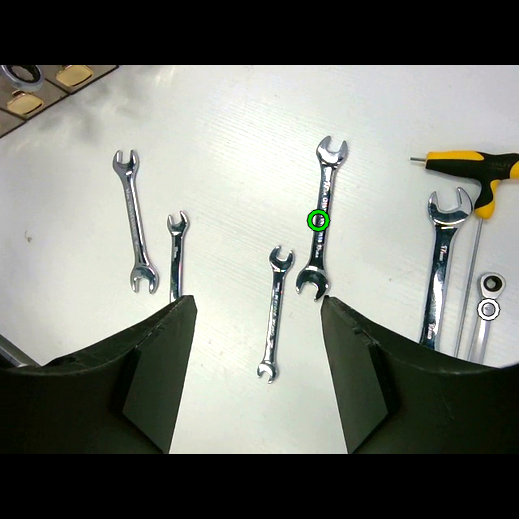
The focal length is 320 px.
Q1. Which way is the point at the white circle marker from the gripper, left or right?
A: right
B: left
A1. A

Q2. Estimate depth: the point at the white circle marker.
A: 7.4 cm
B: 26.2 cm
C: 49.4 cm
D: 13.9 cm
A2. B

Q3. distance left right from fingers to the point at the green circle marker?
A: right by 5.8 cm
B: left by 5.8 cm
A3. A

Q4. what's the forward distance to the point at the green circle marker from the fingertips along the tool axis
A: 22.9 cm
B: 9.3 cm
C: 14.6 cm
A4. C

